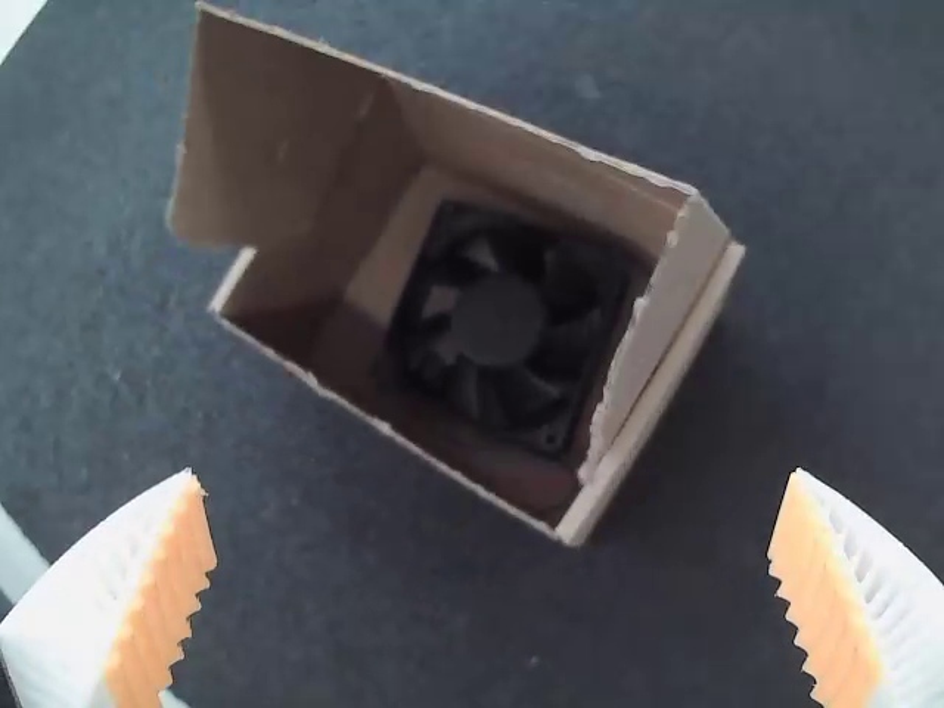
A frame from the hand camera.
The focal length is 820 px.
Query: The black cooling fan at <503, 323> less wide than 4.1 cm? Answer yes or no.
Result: no
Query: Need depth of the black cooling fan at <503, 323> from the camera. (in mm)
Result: around 358 mm
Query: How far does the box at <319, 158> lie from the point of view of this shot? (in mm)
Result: around 329 mm
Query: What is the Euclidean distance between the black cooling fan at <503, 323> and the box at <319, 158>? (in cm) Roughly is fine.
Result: around 11 cm
